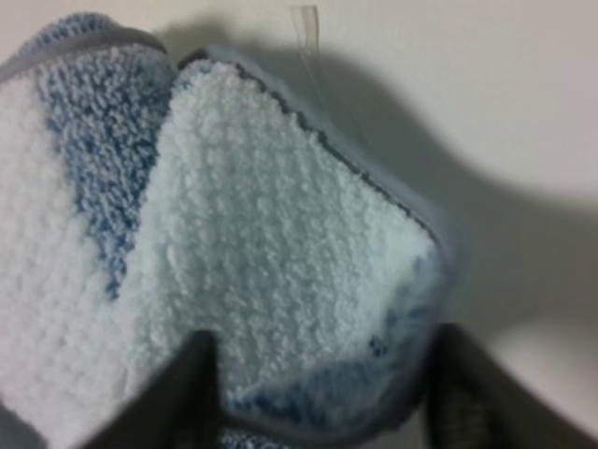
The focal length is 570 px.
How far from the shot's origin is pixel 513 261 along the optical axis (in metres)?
0.166

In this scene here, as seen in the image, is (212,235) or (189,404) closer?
(189,404)

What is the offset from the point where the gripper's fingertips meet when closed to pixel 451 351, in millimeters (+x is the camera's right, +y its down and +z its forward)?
(25, -7, -17)

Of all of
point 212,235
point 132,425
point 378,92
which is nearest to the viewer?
point 132,425

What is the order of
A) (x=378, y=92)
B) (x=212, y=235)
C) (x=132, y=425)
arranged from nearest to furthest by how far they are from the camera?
(x=132, y=425) → (x=212, y=235) → (x=378, y=92)

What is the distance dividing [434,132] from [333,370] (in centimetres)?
7.7

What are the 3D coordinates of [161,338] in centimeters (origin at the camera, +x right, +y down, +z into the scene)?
(-3.6, 3.0, 15.1)

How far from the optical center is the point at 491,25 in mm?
165

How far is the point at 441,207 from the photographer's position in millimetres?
173

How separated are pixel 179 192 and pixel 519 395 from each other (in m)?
0.102

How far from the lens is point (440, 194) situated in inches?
6.81

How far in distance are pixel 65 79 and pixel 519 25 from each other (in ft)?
0.426

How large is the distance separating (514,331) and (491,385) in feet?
0.269

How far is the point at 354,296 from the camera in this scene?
16.0cm

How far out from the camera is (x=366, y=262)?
161 mm

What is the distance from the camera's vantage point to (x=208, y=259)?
0.510 ft

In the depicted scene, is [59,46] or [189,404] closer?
[189,404]

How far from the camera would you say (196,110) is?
16.4cm

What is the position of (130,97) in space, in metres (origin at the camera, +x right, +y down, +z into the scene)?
(-0.049, -0.037, 0.168)

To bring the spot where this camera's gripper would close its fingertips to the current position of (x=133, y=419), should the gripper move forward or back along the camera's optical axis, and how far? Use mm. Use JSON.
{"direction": "back", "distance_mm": 36}

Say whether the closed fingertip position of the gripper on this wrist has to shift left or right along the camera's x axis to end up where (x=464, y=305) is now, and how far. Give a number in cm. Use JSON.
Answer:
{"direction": "right", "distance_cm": 4.7}

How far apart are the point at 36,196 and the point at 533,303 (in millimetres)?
148

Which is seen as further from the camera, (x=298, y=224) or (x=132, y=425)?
(x=298, y=224)

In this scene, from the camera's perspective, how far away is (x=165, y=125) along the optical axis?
0.166 meters

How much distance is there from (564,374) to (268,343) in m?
0.084

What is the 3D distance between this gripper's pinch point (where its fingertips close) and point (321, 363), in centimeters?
3.9

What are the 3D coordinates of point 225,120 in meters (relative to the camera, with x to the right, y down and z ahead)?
(-0.021, -0.030, 0.163)
